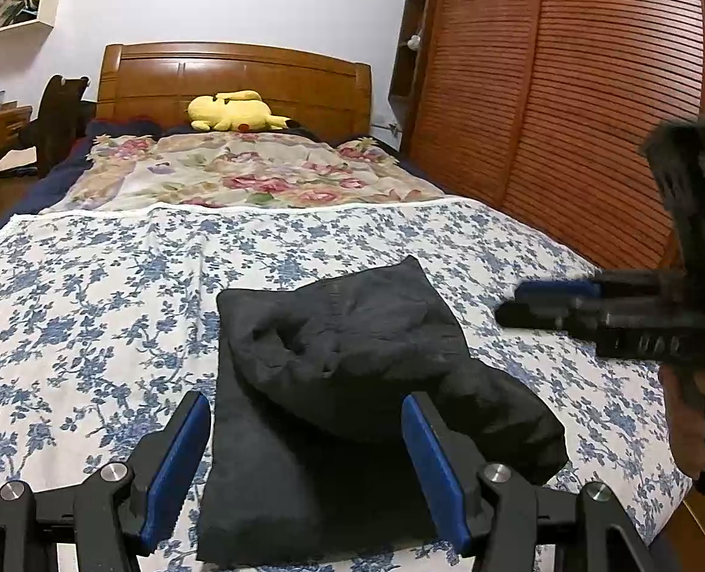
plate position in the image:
No plate in view.
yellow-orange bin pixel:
No yellow-orange bin in view.
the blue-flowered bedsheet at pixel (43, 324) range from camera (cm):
32.8
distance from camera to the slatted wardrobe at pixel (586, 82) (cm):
83.4
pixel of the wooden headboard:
(230, 70)
